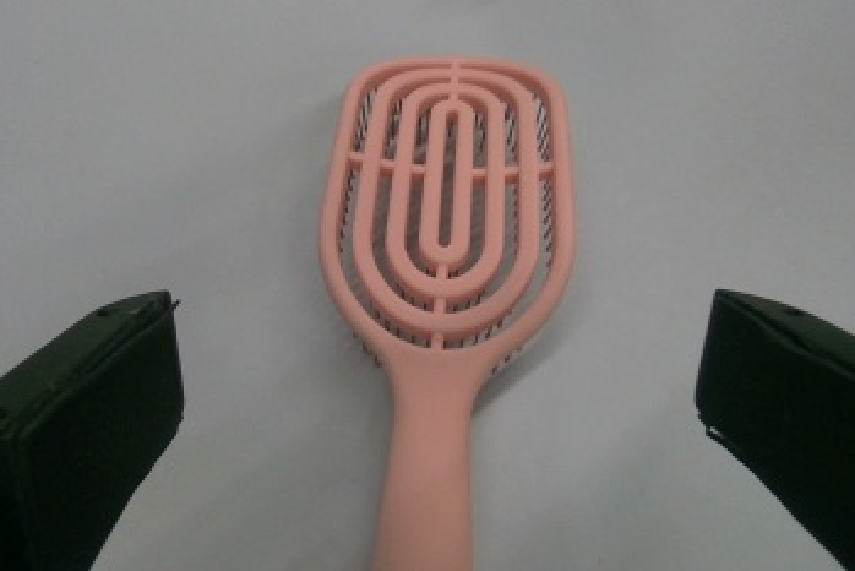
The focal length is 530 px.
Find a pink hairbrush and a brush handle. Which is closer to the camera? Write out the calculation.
Pink hairbrush: at (449, 209), depth ≈ 16.3 cm
Brush handle: at (422, 540), depth ≈ 12.3 cm
Compare the depths: 12.3 < 16.3
Closer to the camera: brush handle
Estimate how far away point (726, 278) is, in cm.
18.7
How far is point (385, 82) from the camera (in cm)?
18.1
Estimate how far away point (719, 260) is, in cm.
19.0
